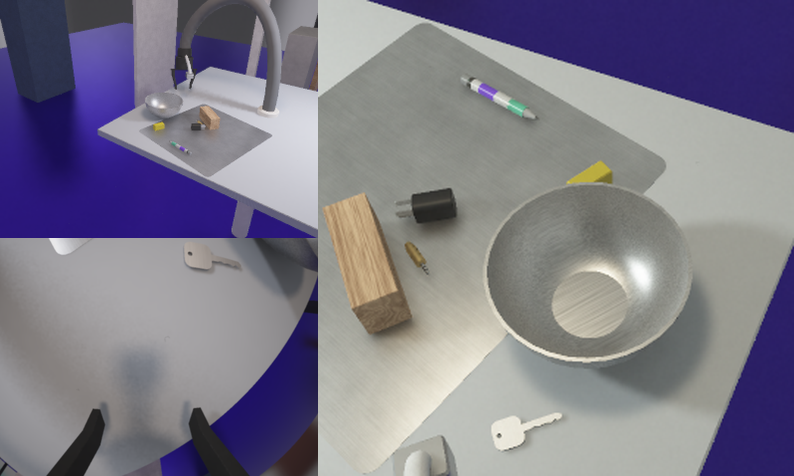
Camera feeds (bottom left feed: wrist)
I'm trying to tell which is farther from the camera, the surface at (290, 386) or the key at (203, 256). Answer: It's the surface at (290, 386).
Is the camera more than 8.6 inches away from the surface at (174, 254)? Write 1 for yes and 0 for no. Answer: 0
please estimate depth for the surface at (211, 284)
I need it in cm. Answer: 10.5 centimetres or so.
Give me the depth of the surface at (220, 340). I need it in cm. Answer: Roughly 11.9 centimetres.
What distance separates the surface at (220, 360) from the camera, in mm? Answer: Approximately 124 millimetres.
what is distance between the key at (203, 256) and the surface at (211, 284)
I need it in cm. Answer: The distance is about 2.4 centimetres.
